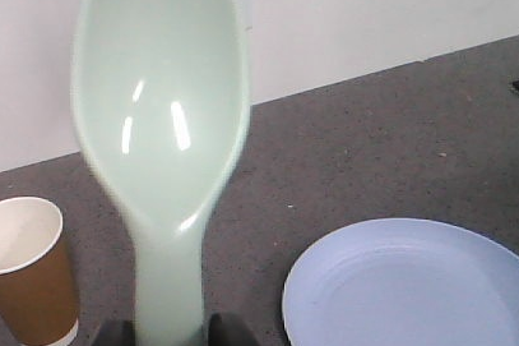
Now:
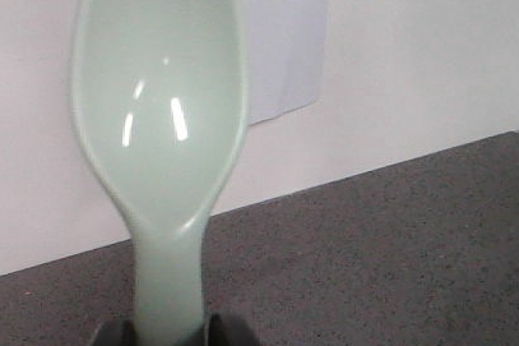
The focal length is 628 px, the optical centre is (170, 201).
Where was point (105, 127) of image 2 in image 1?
moved
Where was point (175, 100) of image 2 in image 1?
moved
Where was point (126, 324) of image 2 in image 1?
on the gripper
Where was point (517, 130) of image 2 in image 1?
[422, 60]
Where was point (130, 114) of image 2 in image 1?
moved
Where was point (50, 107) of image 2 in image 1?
[25, 26]
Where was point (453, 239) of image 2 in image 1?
[357, 139]
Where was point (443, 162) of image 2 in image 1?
[358, 85]
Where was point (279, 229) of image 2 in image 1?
hidden
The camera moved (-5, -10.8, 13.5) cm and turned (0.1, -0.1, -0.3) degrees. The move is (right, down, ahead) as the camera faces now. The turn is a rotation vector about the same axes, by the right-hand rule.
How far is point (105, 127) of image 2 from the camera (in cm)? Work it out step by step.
Same point in image 1: it moved, so can't triangulate
Estimated depth: about 12.4 cm
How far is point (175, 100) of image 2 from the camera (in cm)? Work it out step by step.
Same point in image 1: it moved, so can't triangulate
Estimated depth: about 12.8 cm
